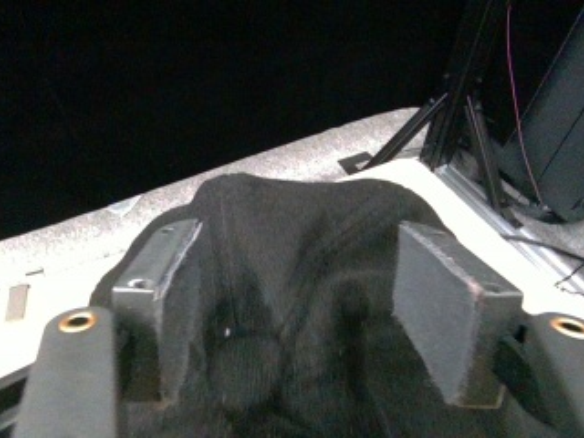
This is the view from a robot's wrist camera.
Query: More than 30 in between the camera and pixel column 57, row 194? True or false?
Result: True
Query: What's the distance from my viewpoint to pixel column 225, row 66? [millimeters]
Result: I'd say 1037 mm.
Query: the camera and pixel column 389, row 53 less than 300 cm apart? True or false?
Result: True
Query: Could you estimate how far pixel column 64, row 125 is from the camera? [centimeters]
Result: Around 94.2 cm.
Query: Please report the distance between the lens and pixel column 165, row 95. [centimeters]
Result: 101.6 cm or so.
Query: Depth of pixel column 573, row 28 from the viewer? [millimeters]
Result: It's roughly 1089 mm from the lens.
